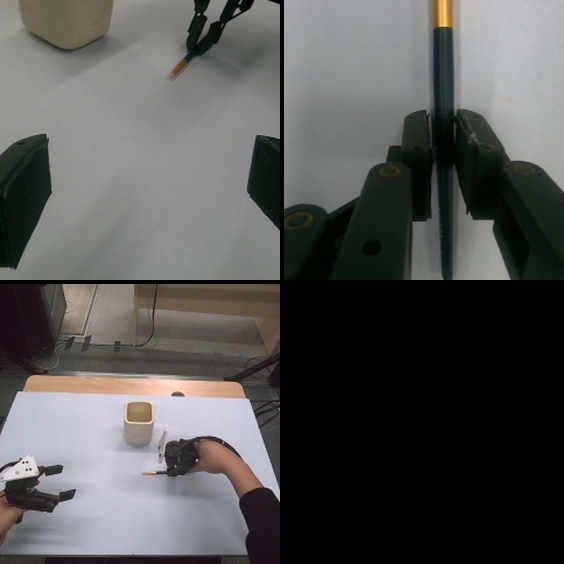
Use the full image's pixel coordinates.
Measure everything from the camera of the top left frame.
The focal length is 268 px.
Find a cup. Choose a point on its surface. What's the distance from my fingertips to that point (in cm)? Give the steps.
Where the fingertips would meet: at (146, 152), depth ≈ 11.2 cm
Cup: at (68, 21), depth ≈ 26.0 cm
Ahead = object depth − fingertip depth = 26.0 − 11.2 = 14.8 cm
Right of the fingertips ≈ -6.3 cm
Down from the fingertips ≈ -12.6 cm
Total distance = √(ahead² + right² + down²) = √(14.8² + (-6.3)² + (-12.6)²) = 20.4 cm
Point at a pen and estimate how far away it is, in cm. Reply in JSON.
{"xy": [178, 66], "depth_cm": 29.8}
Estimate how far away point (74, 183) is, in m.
0.19
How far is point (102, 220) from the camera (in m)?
0.17
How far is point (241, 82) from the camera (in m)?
0.31
